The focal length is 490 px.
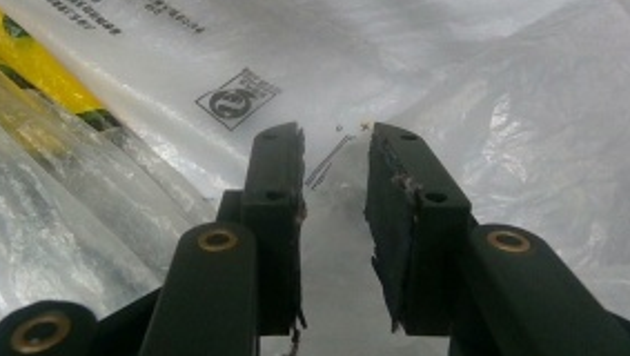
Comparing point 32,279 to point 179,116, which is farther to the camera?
point 179,116

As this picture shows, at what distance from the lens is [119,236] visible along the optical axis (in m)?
0.10

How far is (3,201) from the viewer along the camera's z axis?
0.10 metres

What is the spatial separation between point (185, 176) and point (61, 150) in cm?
2.9

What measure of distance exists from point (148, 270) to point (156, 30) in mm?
95

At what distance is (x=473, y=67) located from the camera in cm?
16.1

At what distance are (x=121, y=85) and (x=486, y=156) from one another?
0.11 m

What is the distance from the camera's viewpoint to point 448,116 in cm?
14.5

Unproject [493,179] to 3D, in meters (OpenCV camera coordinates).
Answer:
(0.048, 0.000, 0.135)

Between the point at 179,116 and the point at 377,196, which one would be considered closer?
the point at 377,196

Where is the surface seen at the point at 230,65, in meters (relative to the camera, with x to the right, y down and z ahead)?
(-0.028, -0.037, 0.154)

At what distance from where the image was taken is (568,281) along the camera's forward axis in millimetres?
64

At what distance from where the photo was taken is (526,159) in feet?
0.46

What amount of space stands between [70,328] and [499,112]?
0.13 meters

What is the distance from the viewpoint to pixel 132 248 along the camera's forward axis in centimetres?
9.9

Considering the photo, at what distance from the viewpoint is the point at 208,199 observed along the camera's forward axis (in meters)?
0.11

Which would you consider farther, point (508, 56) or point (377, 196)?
point (508, 56)

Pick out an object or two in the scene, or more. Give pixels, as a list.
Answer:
- clear plastic bag (148, 21)
